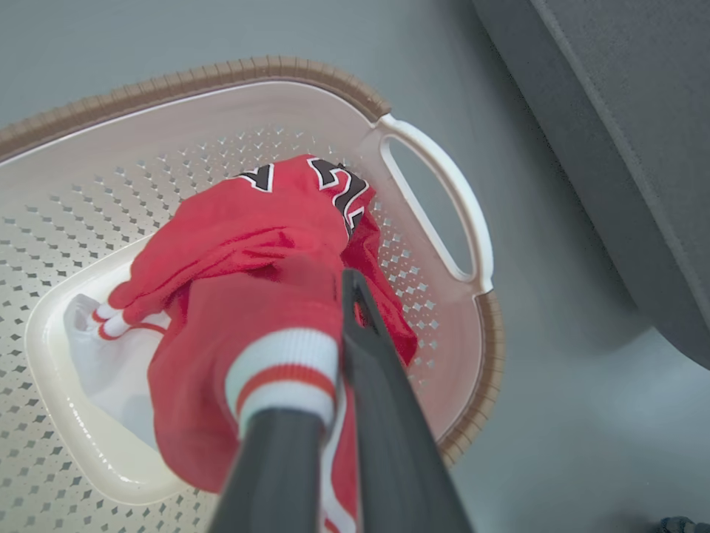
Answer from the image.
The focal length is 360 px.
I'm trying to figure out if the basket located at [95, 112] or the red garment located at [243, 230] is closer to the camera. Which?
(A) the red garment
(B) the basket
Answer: (A)
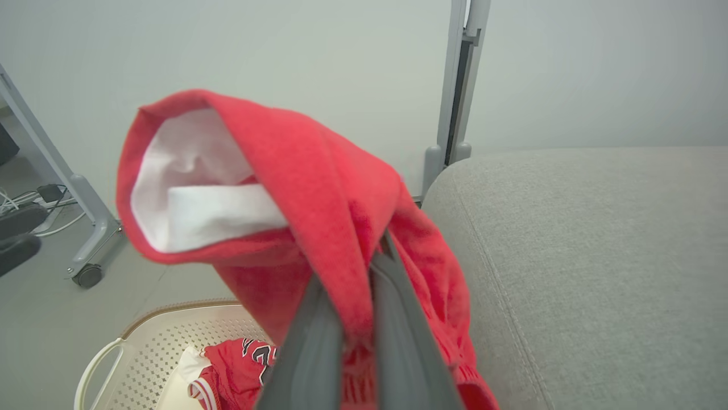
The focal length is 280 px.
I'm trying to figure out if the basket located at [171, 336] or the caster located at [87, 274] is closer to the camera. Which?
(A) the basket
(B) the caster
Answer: (A)
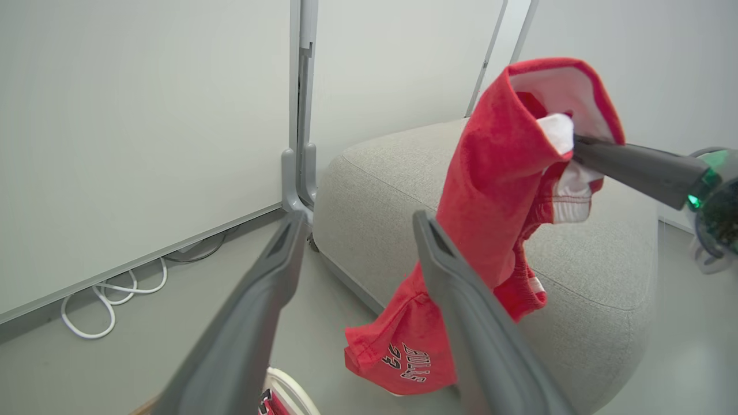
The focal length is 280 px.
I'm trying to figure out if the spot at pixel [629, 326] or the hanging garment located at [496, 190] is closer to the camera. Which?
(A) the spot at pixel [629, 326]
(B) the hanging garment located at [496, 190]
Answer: (B)
